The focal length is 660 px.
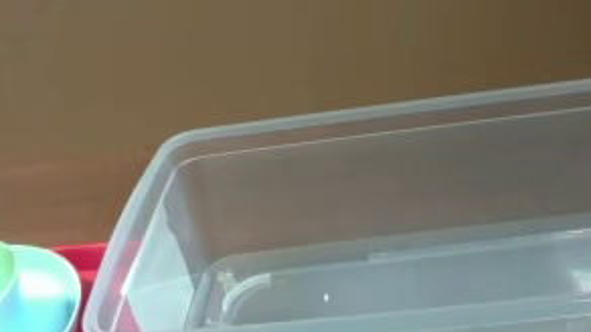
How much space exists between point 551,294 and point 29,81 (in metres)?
0.490

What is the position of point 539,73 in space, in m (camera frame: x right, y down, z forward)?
(0.223, -0.085, 0.601)

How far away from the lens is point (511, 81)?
60.6 cm

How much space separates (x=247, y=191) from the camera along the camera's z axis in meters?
0.399

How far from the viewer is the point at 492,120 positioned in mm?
378

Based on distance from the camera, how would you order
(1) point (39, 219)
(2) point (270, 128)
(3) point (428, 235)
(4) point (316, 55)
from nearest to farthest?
(2) point (270, 128), (3) point (428, 235), (1) point (39, 219), (4) point (316, 55)

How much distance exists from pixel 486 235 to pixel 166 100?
336 mm

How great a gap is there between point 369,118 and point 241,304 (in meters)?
0.135

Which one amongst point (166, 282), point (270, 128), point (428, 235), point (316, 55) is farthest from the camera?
point (316, 55)

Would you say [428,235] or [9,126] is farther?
[9,126]

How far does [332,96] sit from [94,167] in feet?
0.775

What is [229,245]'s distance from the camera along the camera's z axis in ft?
1.379

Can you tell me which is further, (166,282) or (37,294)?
(37,294)

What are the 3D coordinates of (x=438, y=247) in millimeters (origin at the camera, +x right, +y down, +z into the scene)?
(89, 51, 415)

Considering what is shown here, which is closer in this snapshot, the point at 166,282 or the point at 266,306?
the point at 166,282

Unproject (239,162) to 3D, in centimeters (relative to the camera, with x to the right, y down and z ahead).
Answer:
(-3.3, -0.2, 38.8)

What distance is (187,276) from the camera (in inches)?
14.91

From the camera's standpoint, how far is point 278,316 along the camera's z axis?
0.384 m

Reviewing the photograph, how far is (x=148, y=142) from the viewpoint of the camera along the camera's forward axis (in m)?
0.643

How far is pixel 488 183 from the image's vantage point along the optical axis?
396 millimetres

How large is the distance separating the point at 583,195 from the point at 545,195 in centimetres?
2.3

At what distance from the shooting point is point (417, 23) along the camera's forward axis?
1.911 ft

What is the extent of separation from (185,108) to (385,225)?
0.281m
